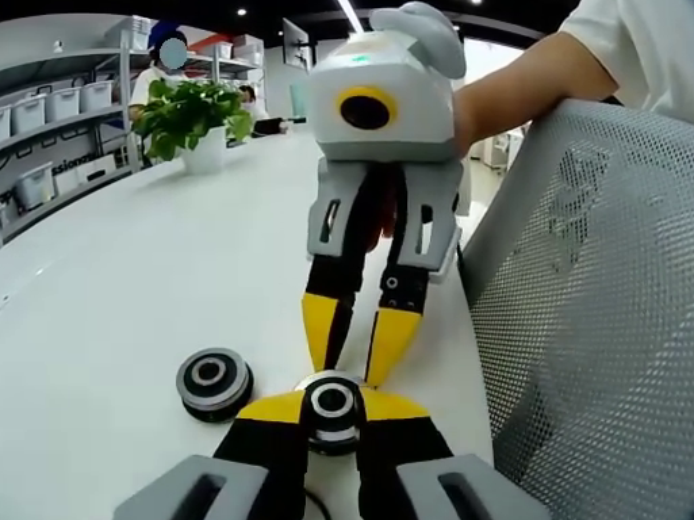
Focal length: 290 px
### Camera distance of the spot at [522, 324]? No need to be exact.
7 inches

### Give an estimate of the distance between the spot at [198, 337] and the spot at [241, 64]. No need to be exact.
173 inches

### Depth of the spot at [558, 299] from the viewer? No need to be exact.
6 inches

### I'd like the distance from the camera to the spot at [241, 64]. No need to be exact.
126 inches

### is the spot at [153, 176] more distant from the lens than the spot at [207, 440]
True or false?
true

